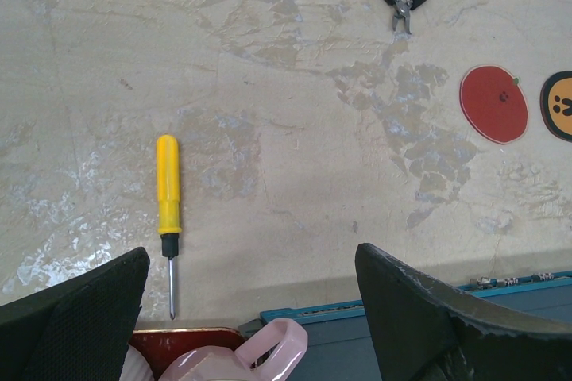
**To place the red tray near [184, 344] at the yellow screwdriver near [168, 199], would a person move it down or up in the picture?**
Up.

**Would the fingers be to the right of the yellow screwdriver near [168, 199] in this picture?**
Yes.

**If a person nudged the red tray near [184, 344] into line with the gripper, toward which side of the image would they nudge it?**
Right.

